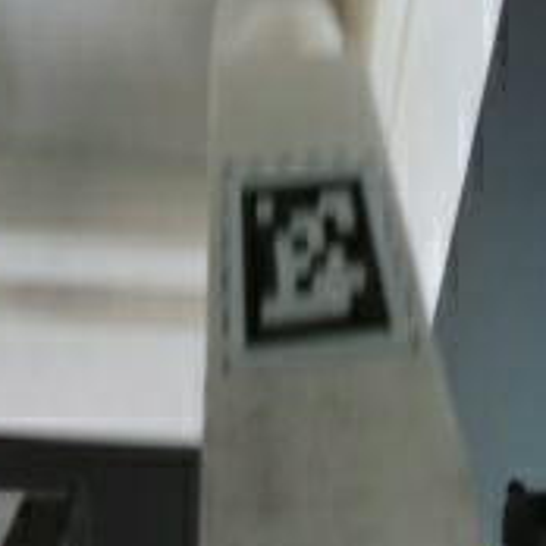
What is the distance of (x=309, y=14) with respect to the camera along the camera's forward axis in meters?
0.108

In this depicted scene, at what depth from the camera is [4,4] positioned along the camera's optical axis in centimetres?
12.4

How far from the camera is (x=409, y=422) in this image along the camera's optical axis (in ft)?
0.208

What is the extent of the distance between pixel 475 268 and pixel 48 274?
134 mm

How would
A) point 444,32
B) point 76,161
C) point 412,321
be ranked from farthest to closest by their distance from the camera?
point 76,161
point 444,32
point 412,321

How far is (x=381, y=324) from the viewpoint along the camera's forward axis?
2.78 inches

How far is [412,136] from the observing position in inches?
4.70

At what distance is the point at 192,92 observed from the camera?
137mm

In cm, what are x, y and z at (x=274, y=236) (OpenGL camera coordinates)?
(0.0, 0.3, -7.8)

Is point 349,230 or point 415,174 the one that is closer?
point 349,230

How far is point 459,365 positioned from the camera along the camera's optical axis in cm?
18.4

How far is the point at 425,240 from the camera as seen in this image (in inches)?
5.10

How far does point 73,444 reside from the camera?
175 millimetres

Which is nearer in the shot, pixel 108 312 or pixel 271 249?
pixel 271 249

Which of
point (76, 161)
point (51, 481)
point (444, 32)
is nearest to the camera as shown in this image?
point (444, 32)

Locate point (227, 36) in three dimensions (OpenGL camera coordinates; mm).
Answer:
(-10, 30, -112)

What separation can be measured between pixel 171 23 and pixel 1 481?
115mm

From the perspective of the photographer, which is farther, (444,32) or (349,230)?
(444,32)

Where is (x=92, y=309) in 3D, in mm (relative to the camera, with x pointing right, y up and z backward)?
(-46, -5, -126)

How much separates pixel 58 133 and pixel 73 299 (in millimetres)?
30

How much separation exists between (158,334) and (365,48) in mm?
66

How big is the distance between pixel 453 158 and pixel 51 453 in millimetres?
143

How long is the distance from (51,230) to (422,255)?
0.093 meters
